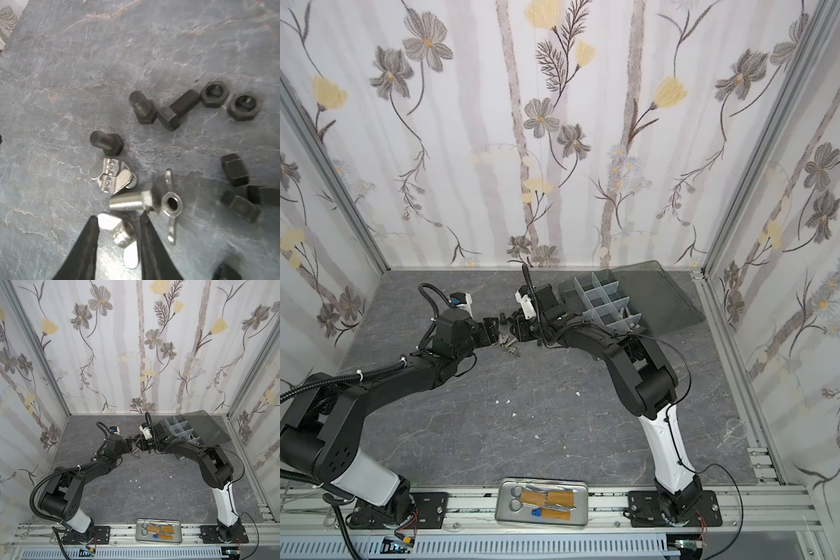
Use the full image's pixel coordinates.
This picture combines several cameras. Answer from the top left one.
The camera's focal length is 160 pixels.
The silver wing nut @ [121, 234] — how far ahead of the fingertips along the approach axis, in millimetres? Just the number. 31
